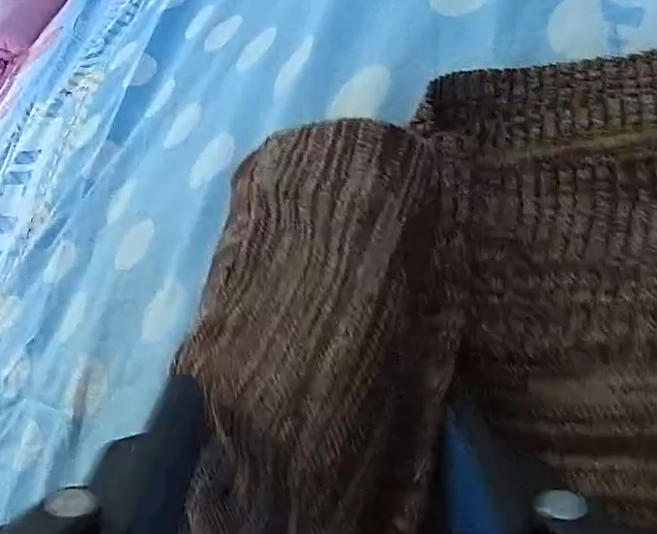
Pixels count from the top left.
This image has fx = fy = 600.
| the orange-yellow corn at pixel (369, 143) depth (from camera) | Orange-yellow corn not found. |
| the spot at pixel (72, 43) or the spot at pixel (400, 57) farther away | The spot at pixel (72, 43). |
